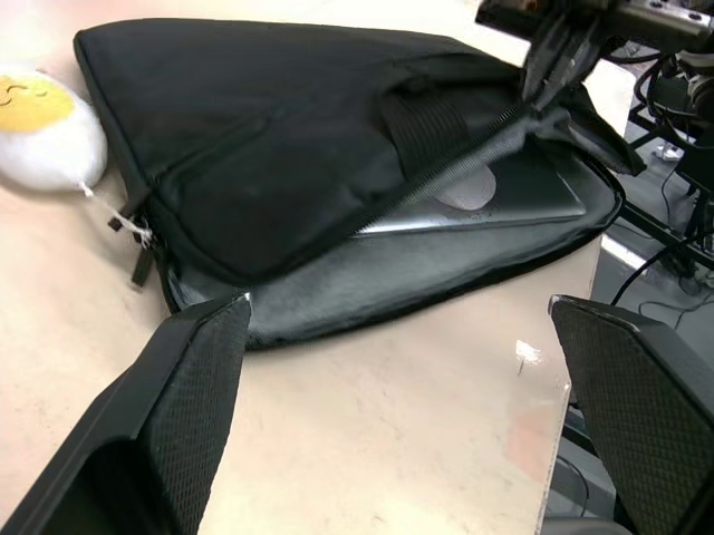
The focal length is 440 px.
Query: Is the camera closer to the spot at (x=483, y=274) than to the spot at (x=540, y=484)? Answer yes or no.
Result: No
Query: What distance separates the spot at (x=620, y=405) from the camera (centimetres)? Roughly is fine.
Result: 8 cm
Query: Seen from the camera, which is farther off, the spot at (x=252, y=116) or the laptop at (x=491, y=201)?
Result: The laptop at (x=491, y=201)
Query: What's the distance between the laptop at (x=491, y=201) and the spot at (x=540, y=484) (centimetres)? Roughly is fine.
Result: 19 cm
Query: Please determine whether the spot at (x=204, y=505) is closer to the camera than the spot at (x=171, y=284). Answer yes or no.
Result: Yes
